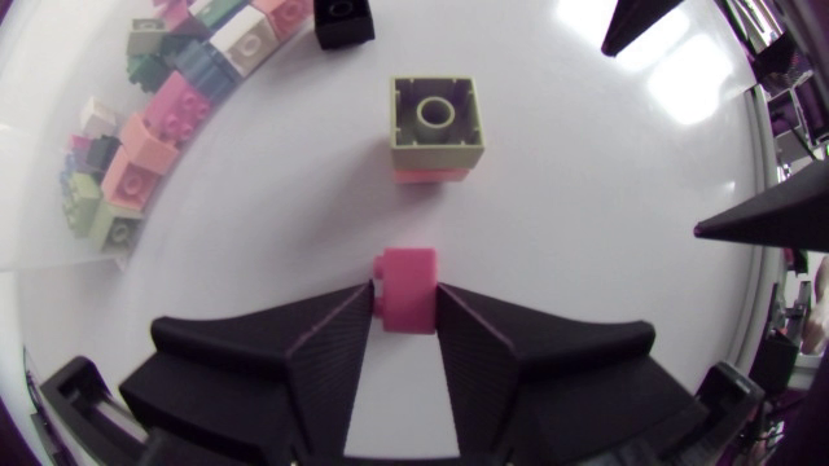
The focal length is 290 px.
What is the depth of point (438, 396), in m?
0.125
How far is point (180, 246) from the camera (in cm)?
13.7
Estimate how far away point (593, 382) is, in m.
0.033
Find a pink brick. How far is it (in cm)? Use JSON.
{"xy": [404, 285], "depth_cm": 10.4}
